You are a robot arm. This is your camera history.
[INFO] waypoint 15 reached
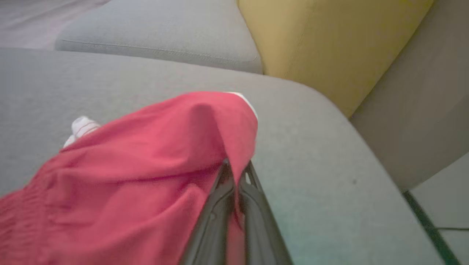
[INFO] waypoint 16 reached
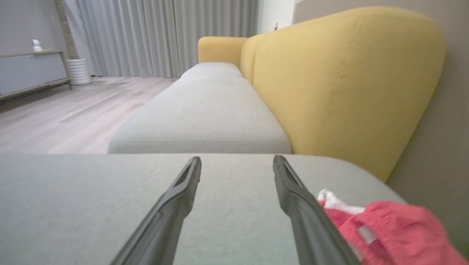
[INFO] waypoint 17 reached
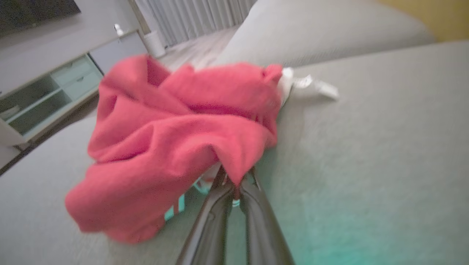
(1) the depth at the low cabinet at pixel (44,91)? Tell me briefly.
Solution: Depth: 159 centimetres.
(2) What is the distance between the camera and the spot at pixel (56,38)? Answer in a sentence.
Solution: It's about 183 centimetres away.
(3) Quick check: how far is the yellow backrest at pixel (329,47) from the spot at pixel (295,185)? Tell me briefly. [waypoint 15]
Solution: Just about 40 centimetres.
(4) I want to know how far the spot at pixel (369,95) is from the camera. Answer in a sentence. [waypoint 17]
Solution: I'd say 18 centimetres.
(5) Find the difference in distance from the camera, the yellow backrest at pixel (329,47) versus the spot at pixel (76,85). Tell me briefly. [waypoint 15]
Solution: Just about 21 centimetres.
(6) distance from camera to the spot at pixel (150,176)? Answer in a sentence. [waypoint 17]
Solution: That's 9 centimetres.
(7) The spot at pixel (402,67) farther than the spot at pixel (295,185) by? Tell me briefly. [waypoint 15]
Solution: 26 centimetres farther.
